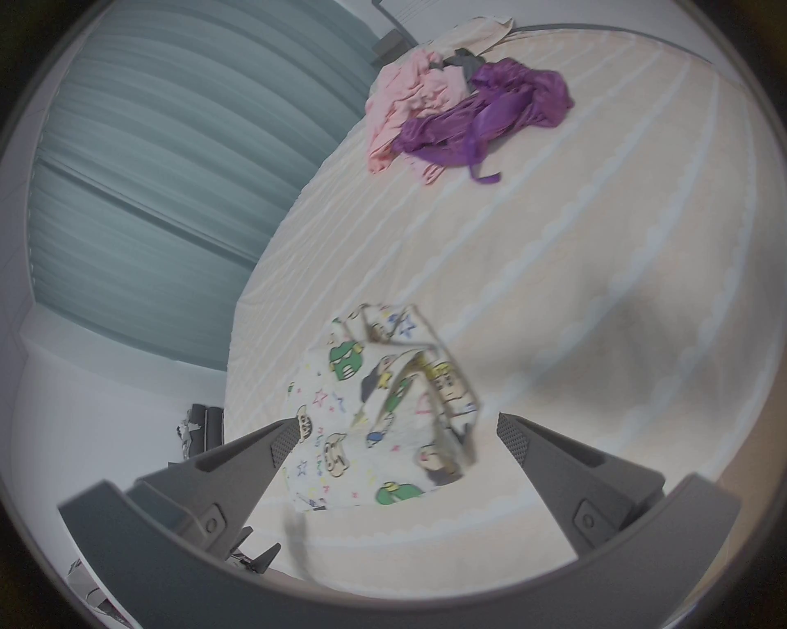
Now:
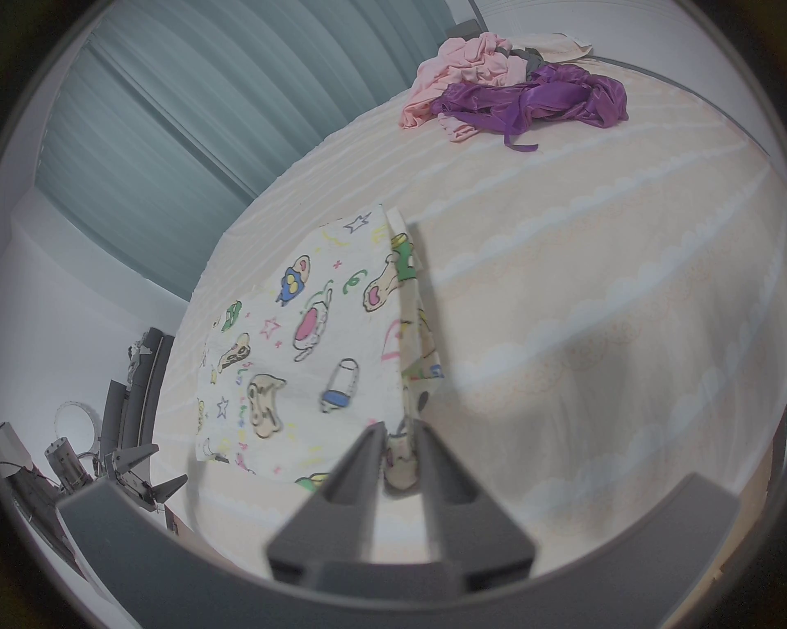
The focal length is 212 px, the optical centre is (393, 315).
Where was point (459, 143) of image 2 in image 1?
[431, 185]
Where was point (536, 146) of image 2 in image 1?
[500, 175]
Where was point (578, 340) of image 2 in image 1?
[566, 358]
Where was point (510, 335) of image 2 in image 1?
[517, 367]
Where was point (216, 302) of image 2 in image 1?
[260, 374]
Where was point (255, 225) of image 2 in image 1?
[269, 294]
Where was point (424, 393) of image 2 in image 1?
[466, 424]
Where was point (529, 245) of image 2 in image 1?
[516, 287]
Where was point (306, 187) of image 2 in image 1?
[305, 250]
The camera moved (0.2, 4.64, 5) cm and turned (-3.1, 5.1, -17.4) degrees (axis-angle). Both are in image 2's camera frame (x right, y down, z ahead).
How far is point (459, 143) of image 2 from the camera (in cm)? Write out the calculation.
Match in image 1: (431, 185)
Lens distortion: too large to triangulate
Estimated depth: about 23.5 cm
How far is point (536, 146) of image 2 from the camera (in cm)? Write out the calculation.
Match in image 1: (500, 175)
Lens distortion: too large to triangulate
Estimated depth: about 16.6 cm
